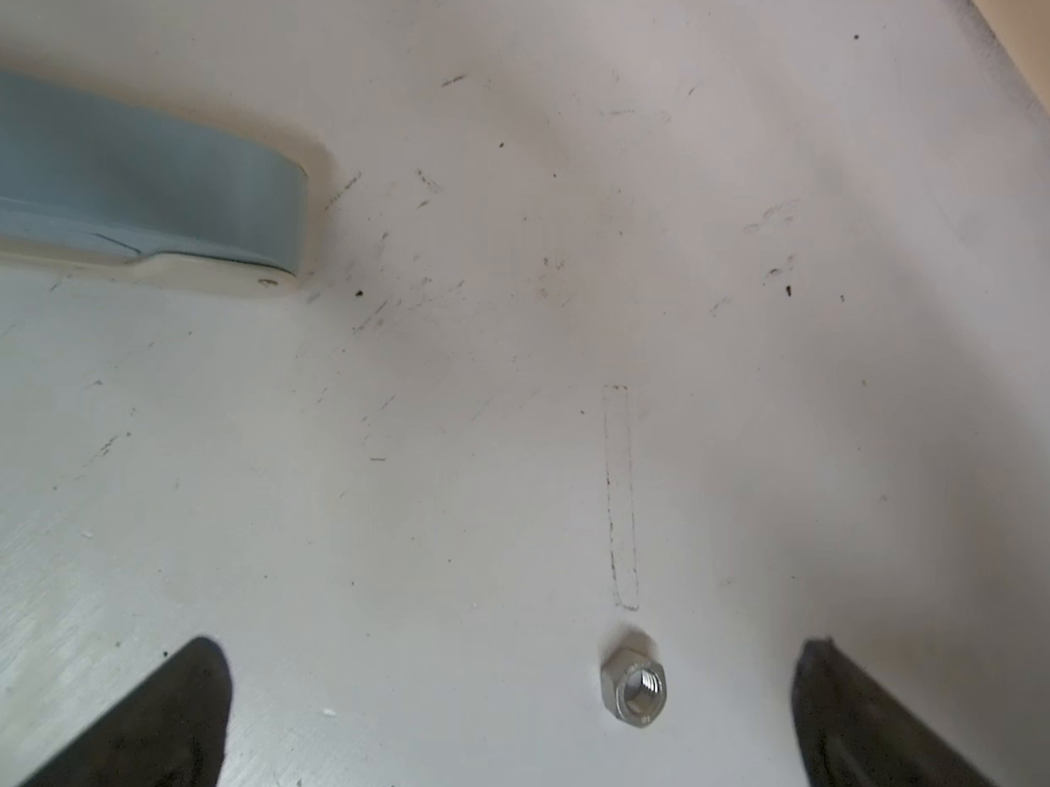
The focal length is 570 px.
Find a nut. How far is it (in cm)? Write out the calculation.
Location: (631, 676)
Edges: (601, 669), (663, 705)
Size in the image = sqrt((663 - 601)^2 + (705 - 669)^2) = 72 px
Physical size ≈ 2.9 cm
Distance from the camera = focal length * physical size / size in the image = 570 * 2.9 / 72 = 23.0 cm
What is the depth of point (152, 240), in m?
0.161
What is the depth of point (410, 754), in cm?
20.8
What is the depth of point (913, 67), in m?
0.363
